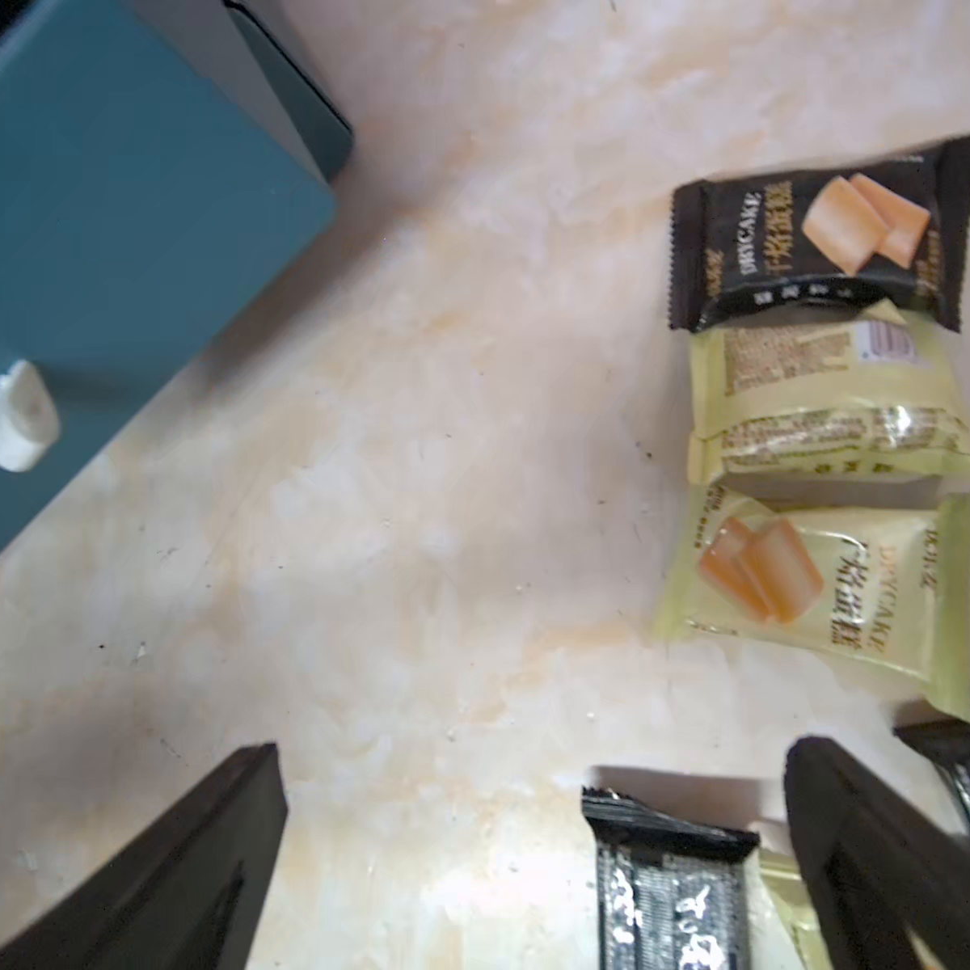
Q: In the direction the gripper is pointing, how far off is the black packet?
A. 0.6 inches
B. 1.2 inches
C. 0.1 inches
D. 0.3 inches
A: B
Q: Does the end effector need a leftward or rightward shift to align with the black packet?
A. left
B. right
A: B
